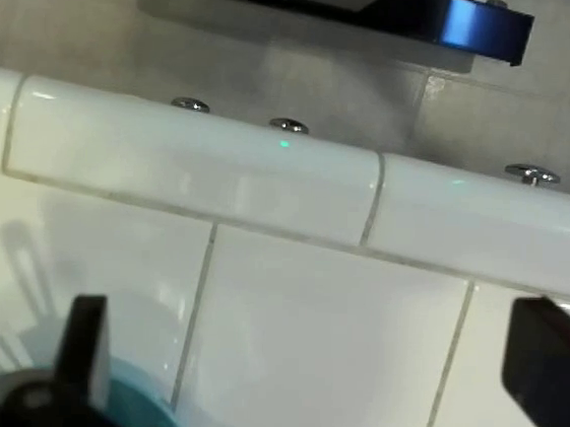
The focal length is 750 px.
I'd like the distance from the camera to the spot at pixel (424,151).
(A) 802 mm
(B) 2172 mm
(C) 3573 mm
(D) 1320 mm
D
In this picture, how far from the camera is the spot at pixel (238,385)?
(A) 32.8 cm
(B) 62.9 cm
A
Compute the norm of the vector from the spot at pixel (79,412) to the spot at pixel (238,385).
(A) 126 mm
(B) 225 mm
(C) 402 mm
B
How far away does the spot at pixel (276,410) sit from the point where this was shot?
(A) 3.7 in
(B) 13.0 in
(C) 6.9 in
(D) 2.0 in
B
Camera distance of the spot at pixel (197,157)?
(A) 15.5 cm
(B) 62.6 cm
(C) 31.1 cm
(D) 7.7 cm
C
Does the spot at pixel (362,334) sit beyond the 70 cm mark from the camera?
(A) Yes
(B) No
B
